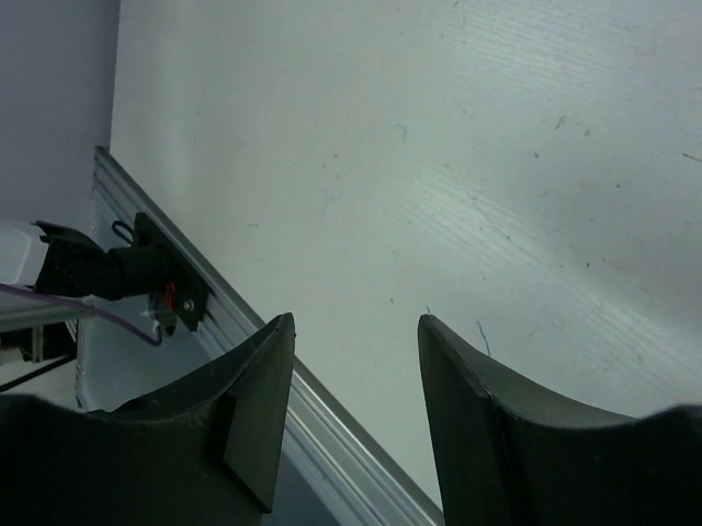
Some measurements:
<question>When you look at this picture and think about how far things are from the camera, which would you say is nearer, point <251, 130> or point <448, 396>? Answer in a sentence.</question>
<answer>Pretty sure it's point <448, 396>.</answer>
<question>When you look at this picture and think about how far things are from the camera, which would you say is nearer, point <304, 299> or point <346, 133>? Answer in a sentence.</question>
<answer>Pretty sure it's point <346, 133>.</answer>
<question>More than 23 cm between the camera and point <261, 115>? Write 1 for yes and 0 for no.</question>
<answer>1</answer>
